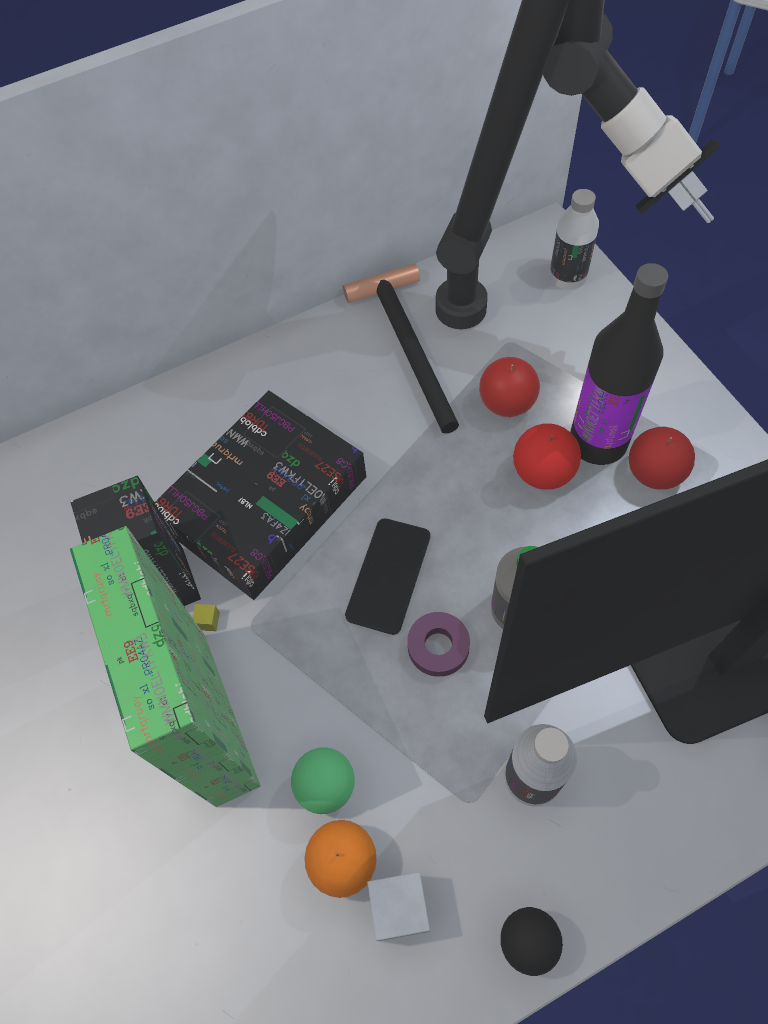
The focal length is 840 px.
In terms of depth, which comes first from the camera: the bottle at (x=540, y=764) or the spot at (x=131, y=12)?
The bottle at (x=540, y=764)
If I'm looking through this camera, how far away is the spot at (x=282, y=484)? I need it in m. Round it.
1.01 m
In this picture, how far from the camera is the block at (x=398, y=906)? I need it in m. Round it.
0.80 m
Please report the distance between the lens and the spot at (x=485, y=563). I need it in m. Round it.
1.02 m
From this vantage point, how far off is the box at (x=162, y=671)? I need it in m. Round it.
0.67 m
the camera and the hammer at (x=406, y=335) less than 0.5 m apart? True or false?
False
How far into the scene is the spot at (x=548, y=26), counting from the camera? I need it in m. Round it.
0.79 m
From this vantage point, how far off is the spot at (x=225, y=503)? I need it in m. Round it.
1.01 m
